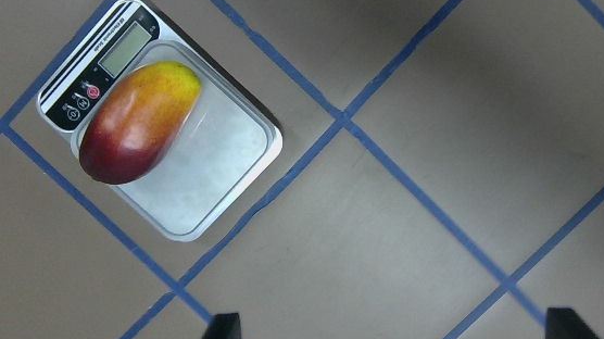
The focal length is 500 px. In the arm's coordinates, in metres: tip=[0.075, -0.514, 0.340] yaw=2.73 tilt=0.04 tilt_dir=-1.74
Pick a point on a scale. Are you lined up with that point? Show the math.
Scale: pixel (228, 141)
Going straight down, the gripper lands at: (369, 173)
Error right in the image ≈ -0.130 m
Error up in the image ≈ 0.037 m
Image right, in the arm's axes = (cos(yaw), sin(yaw)) = (cos(2.73), sin(2.73)) = (-0.916, 0.400)
Image up, in the arm's axes = (-sin(yaw), cos(yaw)) = (-0.400, -0.916)
Move = error right * image right + error up * image up = -0.130 * (-0.916, 0.400) + 0.037 * (-0.400, -0.916) = (0.104, -0.086) m
Target = tip + move = (0.075, -0.514) + (0.104, -0.086) = (0.179, -0.600) m
Length of the move = sqrt(0.104^2 + (-0.086)^2) = 0.135 m
Lined up (within 0.02 m)? 0.135 >= 0.02, so no
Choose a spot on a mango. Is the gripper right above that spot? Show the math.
Mango: pixel (131, 130)
Going straight down, the gripper lands at: (369, 173)
Error right in the image ≈ -0.190 m
Error up in the image ≈ 0.051 m
Image right, in the arm's axes = (cos(yaw), sin(yaw)) = (cos(2.73), sin(2.73)) = (-0.916, 0.400)
Image up, in the arm's axes = (-sin(yaw), cos(yaw)) = (-0.400, -0.916)
Move = error right * image right + error up * image up = -0.190 * (-0.916, 0.400) + 0.051 * (-0.400, -0.916) = (0.154, -0.123) m
Target = tip + move = (0.075, -0.514) + (0.154, -0.123) = (0.229, -0.637) m
Length of the move = sqrt(0.154^2 + (-0.123)^2) = 0.197 m
Lined up (within 0.02 m)? 0.197 >= 0.02, so no
